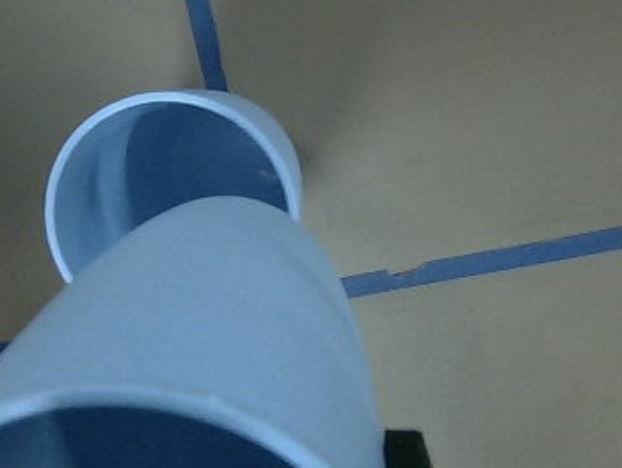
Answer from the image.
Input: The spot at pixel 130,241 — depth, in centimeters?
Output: The depth is 17.7 centimeters.
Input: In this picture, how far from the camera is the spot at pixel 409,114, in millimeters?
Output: Its depth is about 339 millimeters.
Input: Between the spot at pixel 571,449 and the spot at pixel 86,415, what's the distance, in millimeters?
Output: My estimate is 251 millimeters.
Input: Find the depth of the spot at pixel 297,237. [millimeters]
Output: Roughly 203 millimeters.
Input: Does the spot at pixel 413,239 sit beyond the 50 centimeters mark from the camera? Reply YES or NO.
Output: NO
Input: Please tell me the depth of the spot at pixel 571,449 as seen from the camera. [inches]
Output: The spot at pixel 571,449 sits about 14.6 inches away.
